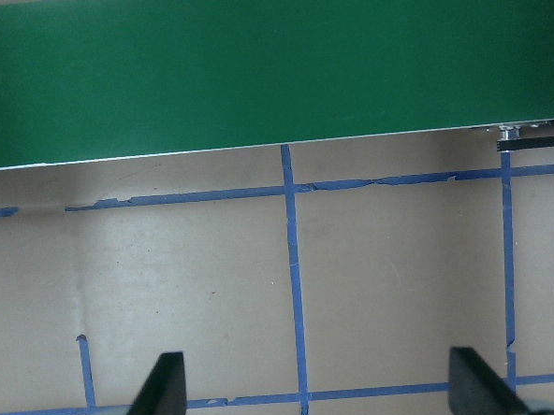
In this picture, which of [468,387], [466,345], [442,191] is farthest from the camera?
[466,345]

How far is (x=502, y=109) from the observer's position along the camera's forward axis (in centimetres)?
39.1

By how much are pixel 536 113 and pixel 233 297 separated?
35.8 centimetres

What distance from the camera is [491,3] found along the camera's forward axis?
0.382 metres

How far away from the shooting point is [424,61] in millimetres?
388

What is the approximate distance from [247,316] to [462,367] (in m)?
0.377

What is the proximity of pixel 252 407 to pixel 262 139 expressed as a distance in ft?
1.027

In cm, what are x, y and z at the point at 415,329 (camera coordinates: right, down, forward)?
(15.6, 13.8, 48.9)

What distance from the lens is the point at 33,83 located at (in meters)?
0.399

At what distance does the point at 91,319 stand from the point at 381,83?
402 mm

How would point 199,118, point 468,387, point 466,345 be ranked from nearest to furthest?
1. point 468,387
2. point 199,118
3. point 466,345

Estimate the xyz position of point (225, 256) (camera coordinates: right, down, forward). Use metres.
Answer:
(-0.057, 0.055, 0.485)

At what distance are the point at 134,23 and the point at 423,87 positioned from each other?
26.9 centimetres

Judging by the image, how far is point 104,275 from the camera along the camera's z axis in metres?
0.491

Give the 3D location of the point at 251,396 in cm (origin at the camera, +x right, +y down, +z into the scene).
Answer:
(-3.0, 21.8, 50.2)

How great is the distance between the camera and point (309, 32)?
15.26 inches

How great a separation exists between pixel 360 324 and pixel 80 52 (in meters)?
0.400

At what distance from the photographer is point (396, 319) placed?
1.602 feet

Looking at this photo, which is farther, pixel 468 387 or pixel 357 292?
pixel 357 292

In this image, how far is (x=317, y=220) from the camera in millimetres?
478

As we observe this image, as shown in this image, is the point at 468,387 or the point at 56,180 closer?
the point at 468,387

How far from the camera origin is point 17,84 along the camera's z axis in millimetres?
400

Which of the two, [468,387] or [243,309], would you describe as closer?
[468,387]
